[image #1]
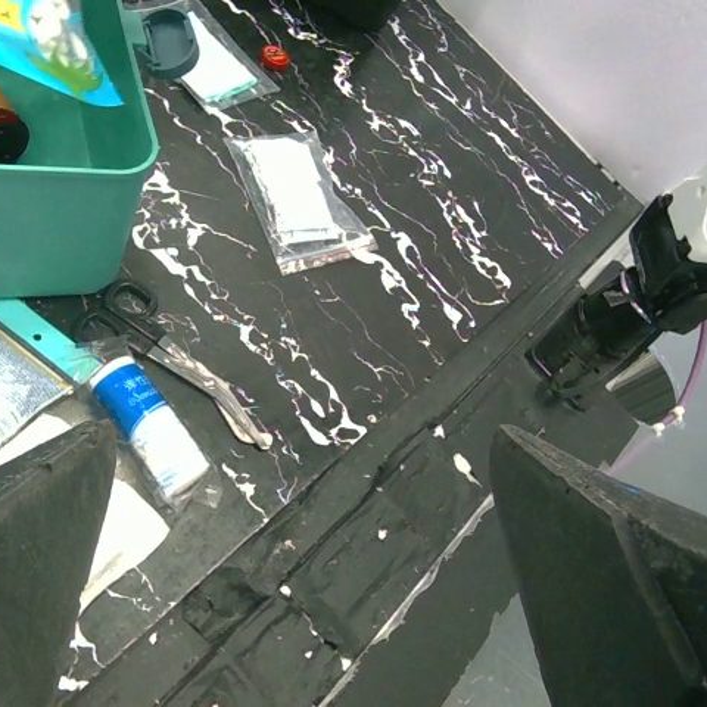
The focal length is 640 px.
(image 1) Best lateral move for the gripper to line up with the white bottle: left.
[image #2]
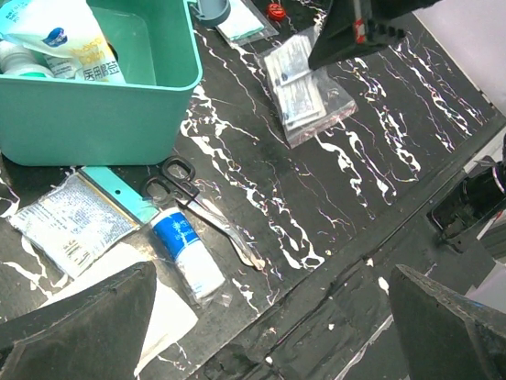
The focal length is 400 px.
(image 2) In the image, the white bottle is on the left.
